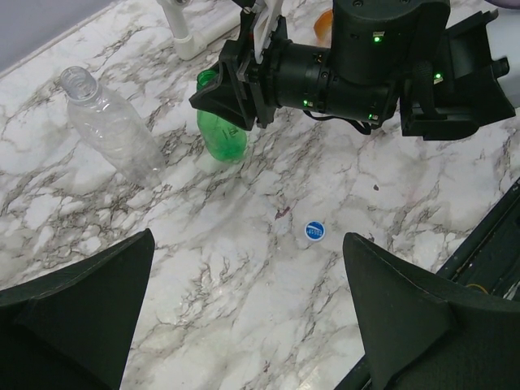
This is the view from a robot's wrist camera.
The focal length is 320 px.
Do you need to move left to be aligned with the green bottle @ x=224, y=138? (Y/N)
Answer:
Y
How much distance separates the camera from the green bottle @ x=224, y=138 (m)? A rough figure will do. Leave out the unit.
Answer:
0.41
